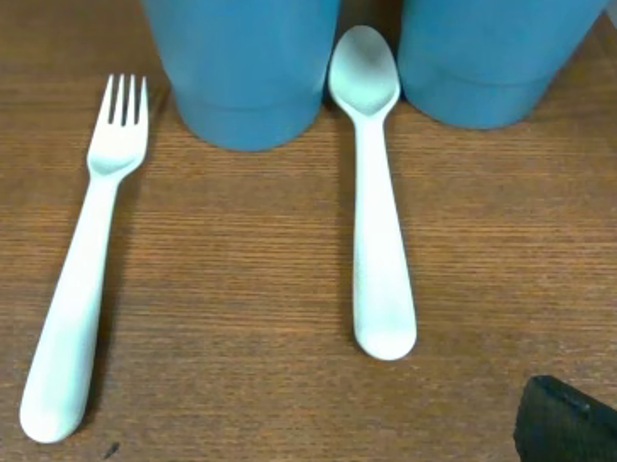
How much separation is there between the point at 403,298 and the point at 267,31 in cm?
10.7

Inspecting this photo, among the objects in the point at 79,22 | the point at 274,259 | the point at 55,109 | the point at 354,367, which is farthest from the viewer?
the point at 79,22

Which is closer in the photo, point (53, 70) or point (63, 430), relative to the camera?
point (63, 430)

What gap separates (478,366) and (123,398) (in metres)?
0.127

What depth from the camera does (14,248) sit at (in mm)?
219

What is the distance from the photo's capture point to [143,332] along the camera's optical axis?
0.204 m

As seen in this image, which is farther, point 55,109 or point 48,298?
point 55,109

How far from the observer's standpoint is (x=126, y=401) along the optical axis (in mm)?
191

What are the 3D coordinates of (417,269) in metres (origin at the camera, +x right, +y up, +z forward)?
(0.042, -0.015, 0.222)

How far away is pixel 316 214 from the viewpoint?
9.15 inches

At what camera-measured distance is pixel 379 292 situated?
0.679ft

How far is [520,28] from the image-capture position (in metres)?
0.207

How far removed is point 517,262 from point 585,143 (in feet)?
0.239

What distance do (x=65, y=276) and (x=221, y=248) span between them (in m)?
0.061

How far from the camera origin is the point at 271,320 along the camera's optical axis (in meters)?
0.209

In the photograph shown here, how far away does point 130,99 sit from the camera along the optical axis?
0.252 meters

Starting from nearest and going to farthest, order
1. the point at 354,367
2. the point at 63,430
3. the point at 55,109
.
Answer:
the point at 63,430
the point at 354,367
the point at 55,109

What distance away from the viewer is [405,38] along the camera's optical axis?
247 mm

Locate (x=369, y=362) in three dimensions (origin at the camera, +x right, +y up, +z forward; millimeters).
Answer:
(21, -47, 203)

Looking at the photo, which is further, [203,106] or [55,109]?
[55,109]

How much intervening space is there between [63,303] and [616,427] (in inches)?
6.99

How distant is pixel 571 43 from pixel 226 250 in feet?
0.521

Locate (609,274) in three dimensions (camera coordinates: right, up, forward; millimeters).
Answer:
(116, -17, 224)
